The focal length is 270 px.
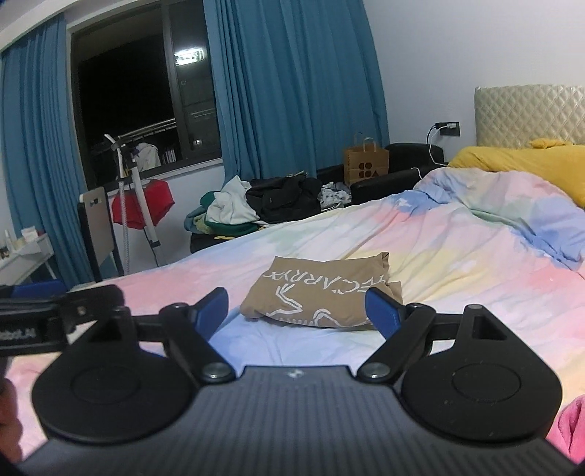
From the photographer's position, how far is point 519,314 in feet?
1.068

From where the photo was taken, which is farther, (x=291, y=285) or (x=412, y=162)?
(x=412, y=162)

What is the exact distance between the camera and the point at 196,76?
5.947 feet

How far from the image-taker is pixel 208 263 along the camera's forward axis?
2.269 feet

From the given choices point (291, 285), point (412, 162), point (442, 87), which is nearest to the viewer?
point (291, 285)

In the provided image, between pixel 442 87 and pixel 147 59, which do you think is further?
pixel 147 59

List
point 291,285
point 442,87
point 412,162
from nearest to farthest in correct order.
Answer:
point 291,285 → point 442,87 → point 412,162

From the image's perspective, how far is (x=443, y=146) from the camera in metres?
1.484

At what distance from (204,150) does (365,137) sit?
1279 millimetres

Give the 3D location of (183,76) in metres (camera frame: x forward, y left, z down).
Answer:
(1.786, 0.927, -1.229)

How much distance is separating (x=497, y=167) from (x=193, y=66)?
7.091 ft

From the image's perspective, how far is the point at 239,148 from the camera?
5.968 ft

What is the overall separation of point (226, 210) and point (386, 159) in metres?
1.110

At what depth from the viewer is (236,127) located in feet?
5.766

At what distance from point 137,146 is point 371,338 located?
2.312m

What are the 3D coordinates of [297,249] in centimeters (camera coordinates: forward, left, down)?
(69.8, 0.3, 5.0)

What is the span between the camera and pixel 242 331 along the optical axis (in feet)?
1.426

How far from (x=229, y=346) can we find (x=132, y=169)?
46.90 inches

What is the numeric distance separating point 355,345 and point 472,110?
56.04 inches

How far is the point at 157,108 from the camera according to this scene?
1.880 metres

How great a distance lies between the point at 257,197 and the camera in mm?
1455

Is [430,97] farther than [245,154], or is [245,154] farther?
[245,154]

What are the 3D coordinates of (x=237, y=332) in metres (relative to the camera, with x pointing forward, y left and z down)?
(0.434, 0.106, 0.176)
